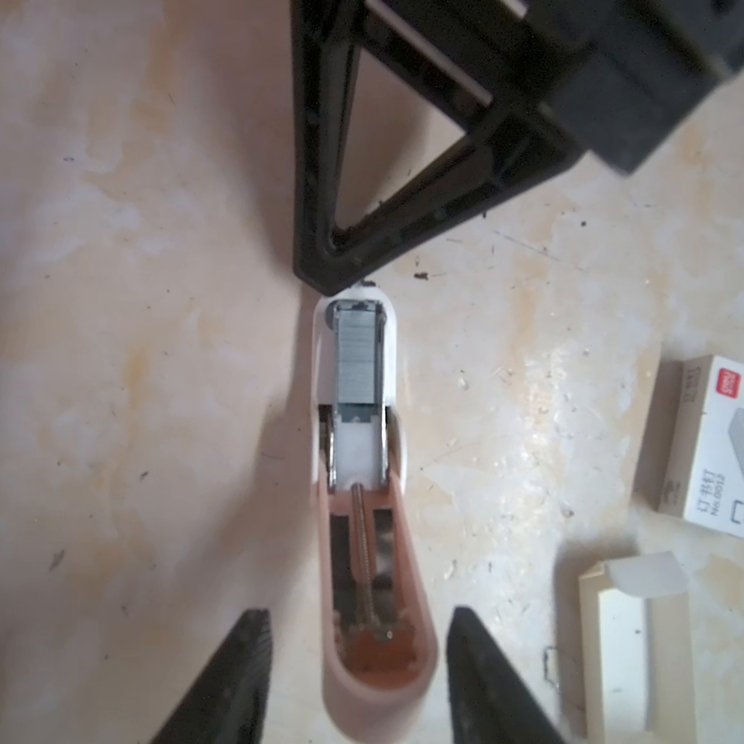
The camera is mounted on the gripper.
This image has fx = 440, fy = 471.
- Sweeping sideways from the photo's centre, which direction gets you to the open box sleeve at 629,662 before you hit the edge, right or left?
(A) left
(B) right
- B
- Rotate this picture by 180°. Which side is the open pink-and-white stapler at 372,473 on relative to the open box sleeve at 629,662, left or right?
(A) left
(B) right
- B
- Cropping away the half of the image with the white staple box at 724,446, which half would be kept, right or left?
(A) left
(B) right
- A
